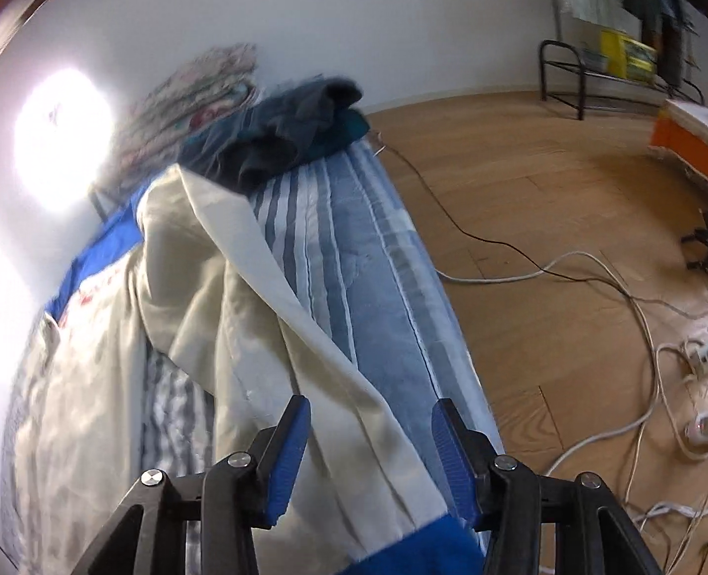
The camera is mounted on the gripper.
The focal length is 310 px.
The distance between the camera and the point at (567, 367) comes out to 41 centimeters.
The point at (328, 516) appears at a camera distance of 11 centimeters.
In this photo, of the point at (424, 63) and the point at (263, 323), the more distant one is the point at (424, 63).
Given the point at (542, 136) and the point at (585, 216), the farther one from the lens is the point at (542, 136).
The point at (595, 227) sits 56 centimeters from the camera.
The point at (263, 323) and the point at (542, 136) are 121 centimeters apart.
